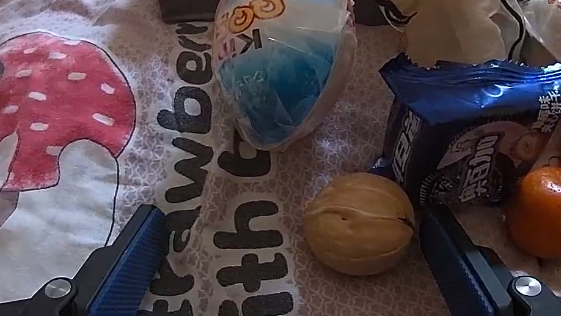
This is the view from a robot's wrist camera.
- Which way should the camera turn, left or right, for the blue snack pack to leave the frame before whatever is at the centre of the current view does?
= left
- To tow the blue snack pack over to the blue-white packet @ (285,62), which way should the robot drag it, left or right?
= left
